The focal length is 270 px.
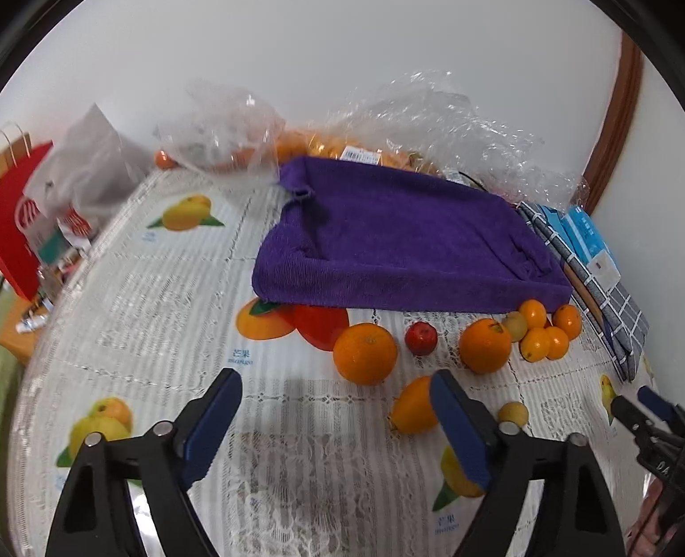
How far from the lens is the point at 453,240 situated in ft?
1.016

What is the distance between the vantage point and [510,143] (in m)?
0.391

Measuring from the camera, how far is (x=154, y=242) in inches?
8.81

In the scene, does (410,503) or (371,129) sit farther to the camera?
(371,129)

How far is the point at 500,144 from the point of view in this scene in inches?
17.16

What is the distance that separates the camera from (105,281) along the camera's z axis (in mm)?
180

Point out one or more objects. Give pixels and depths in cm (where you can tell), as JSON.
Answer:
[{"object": "oval orange fruit", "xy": [414, 411], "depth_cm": 13.8}, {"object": "fruit-print tablecloth", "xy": [163, 311], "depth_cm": 17.6}, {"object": "small red fruit", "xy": [421, 338], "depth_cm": 18.5}, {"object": "small yellow fruit", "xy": [512, 413], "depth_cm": 14.9}, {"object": "red paper bag", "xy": [8, 213]}, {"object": "purple towel-lined tray", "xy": [407, 248], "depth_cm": 27.6}]

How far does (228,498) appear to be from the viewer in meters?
0.100

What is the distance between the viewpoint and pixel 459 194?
0.375 meters

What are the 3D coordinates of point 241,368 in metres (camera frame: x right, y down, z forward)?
(-0.065, 0.057, 0.161)

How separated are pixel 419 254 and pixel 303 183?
0.459 feet

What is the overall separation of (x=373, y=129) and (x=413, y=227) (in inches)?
8.63

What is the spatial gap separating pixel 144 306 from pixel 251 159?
0.193m

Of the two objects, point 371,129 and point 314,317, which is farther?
point 371,129

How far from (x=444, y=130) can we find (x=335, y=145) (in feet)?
0.667

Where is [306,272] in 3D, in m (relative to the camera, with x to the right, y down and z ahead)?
(-0.024, -0.004, 0.185)

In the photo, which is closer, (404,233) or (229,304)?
(229,304)

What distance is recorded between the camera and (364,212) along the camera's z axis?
309mm
